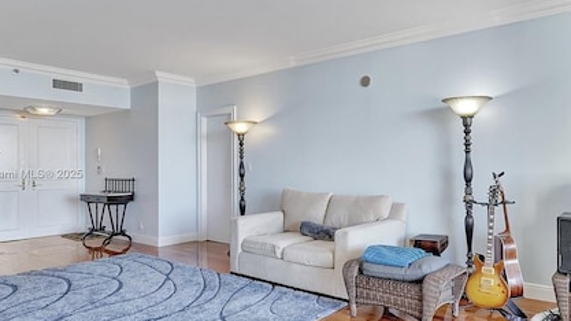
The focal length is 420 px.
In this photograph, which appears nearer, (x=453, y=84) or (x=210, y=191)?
(x=453, y=84)

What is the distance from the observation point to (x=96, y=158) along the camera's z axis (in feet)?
25.3

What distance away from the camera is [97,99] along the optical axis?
6.53 meters

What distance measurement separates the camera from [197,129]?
658 centimetres

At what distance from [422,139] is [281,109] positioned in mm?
2014

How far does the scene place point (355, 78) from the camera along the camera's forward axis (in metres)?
4.51

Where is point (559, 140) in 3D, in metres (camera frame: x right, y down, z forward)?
(2.18, -0.16, 3.06)

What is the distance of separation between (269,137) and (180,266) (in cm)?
187

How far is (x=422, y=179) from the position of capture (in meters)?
3.88

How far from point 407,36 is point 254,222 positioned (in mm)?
2409

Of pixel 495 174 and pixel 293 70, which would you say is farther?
pixel 293 70

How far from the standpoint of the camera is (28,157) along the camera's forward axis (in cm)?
752

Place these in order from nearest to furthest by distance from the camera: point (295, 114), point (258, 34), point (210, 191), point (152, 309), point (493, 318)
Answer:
point (493, 318)
point (152, 309)
point (258, 34)
point (295, 114)
point (210, 191)

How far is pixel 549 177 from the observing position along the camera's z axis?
3.10 metres

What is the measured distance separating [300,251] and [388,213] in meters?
0.93

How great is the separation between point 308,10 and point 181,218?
13.0ft

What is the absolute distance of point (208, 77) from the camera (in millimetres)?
6291

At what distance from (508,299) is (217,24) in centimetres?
340

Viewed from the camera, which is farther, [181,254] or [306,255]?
[181,254]

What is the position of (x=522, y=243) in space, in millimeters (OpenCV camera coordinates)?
(1976, 691, 3219)

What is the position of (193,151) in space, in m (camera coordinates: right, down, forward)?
(-1.35, -0.13, 6.61)

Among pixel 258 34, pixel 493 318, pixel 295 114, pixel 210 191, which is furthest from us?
pixel 210 191

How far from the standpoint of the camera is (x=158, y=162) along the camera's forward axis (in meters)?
6.26
